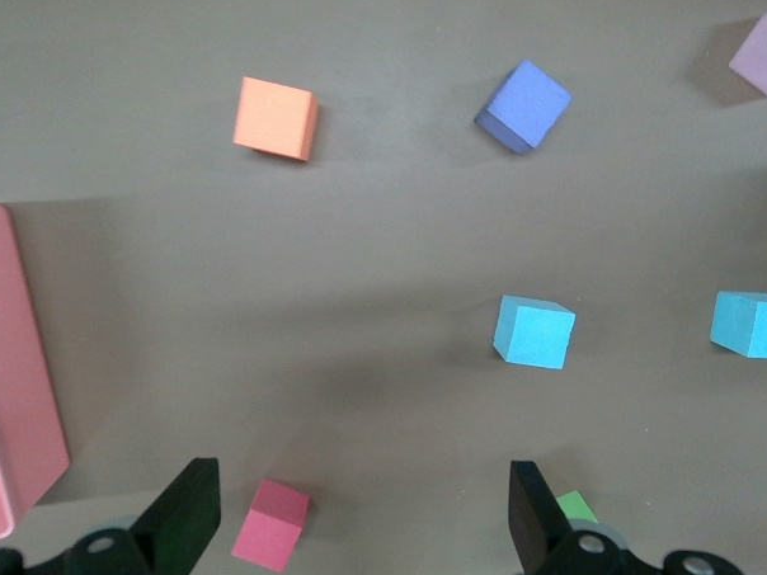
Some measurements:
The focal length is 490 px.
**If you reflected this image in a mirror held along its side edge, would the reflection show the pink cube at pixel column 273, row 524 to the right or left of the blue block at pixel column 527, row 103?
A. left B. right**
B. right

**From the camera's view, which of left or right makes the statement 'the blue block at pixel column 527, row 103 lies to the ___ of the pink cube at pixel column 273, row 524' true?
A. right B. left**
A. right

